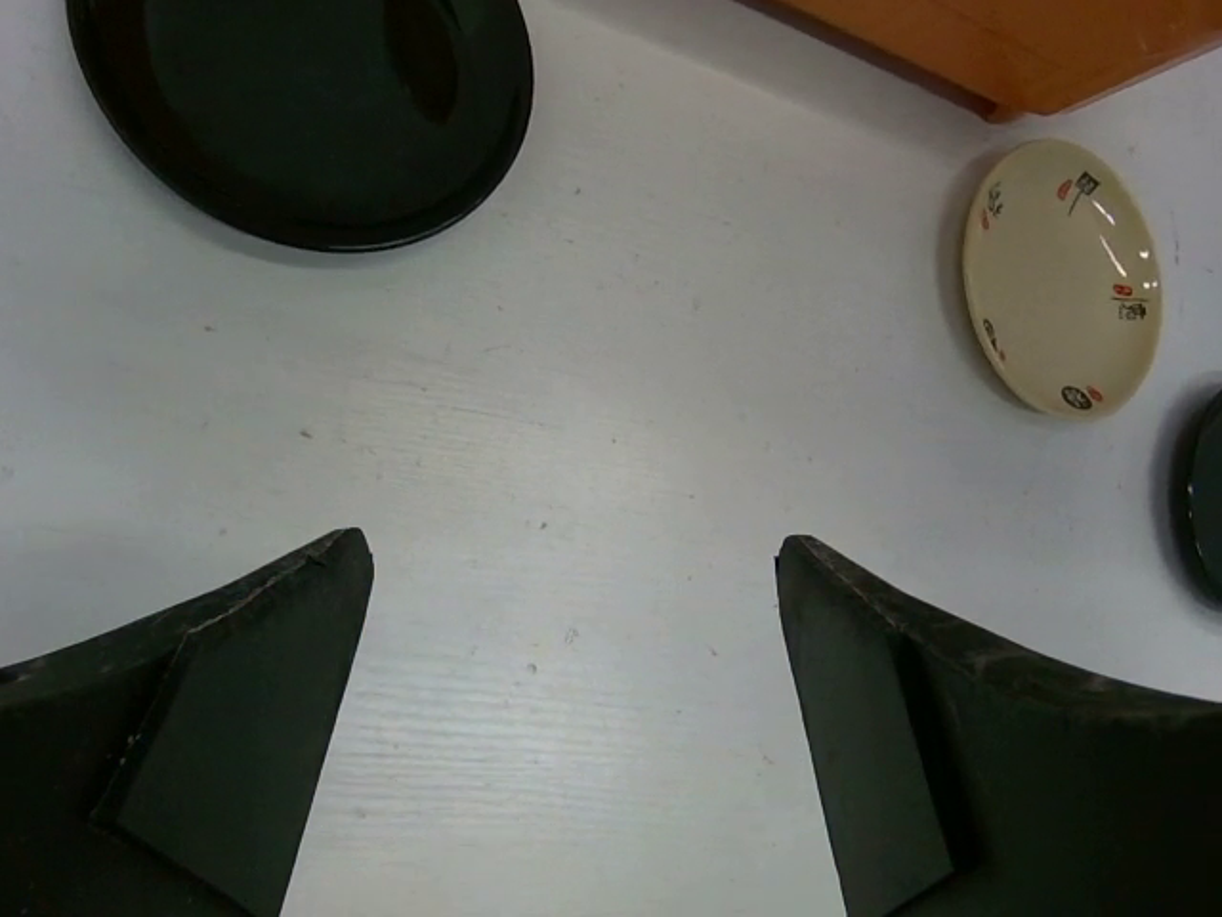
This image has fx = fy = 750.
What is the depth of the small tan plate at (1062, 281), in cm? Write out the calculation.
Real size ≈ 15.0 cm
Opposite edges: (1039, 141), (1085, 416)
Apparent size = sqrt((1085 - 1039)^2 + (416 - 141)^2) = 279 px
Distance from the camera = focal length * real size / apparent size = 750 * 15.0 / 279 = 40.3 cm
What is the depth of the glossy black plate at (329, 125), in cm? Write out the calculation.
Real size ≈ 13.5 cm
Opposite edges: (115, 126), (526, 126)
Apparent size = 526 - 115 = 411 px
Distance from the camera = focal length * real size / apparent size = 750 * 13.5 / 411 = 24.6 cm
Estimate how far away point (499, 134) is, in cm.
28.1
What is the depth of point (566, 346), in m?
0.303
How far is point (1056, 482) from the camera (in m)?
0.408
